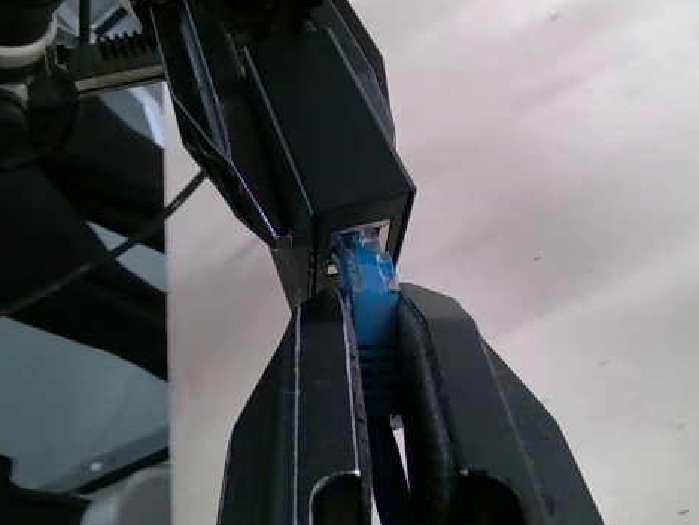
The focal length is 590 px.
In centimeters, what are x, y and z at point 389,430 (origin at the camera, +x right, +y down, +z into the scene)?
(0.6, 2.4, 8.5)

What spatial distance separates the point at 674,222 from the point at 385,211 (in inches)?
6.12

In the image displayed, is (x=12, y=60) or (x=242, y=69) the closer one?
(x=242, y=69)

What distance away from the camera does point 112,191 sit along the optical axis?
78.9 centimetres

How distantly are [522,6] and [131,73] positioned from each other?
23.8 cm

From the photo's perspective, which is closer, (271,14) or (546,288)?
(271,14)

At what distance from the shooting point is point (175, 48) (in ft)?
0.400

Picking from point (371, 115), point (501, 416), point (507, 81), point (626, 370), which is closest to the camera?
point (501, 416)

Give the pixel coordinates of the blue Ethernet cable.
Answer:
(371, 339)

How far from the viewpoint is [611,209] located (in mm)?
225

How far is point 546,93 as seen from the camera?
0.270m

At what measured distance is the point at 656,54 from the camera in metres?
0.251

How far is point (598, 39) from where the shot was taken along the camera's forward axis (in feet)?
0.887

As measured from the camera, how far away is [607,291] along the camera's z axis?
20.9cm

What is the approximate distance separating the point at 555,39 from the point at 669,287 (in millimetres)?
142

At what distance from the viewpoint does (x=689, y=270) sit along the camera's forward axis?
20.2 centimetres

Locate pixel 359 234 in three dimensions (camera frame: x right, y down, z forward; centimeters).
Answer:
(0.2, -0.5, 10.2)

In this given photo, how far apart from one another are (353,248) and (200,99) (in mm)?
46
